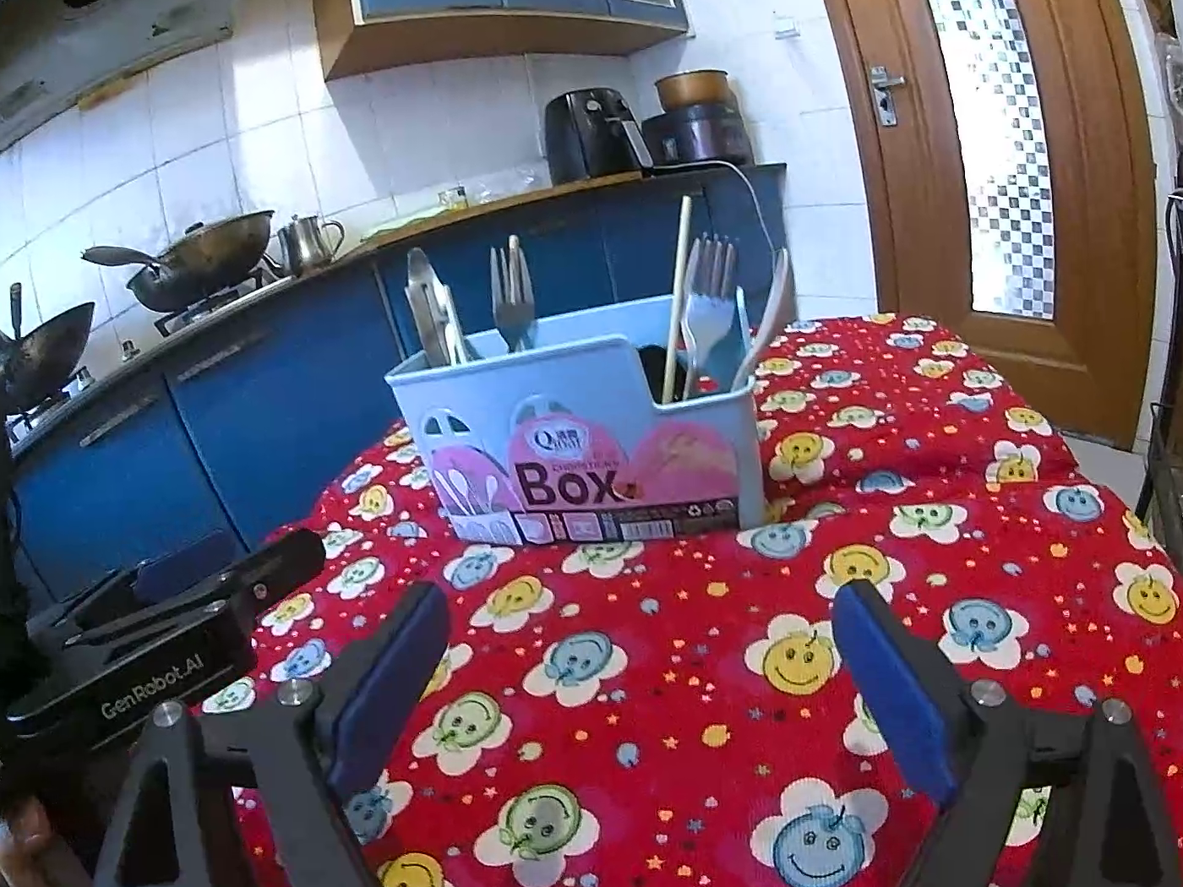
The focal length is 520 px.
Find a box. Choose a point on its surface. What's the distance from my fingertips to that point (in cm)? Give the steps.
Where the fingertips would meet: pixel (643, 586), depth ~ 12.9 cm
Box: pixel (541, 445), depth ~ 24.8 cm
Forward = object depth - fingertip depth = 24.8 - 12.9 = 11.9 cm
Right of the fingertips ~ -4.8 cm
Down from the fingertips ~ -3.5 cm
Distance = sqrt(forward**2 + right**2 + down**2) = sqrt(11.9**2 + (-4.8)**2 + (-3.5)**2) = 13.3 cm
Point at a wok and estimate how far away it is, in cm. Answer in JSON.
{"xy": [216, 254], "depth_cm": 62.3}
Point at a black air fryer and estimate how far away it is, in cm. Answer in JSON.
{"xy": [592, 136], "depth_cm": 114.7}
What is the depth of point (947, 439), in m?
0.275
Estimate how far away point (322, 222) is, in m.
0.959
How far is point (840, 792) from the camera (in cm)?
12.1
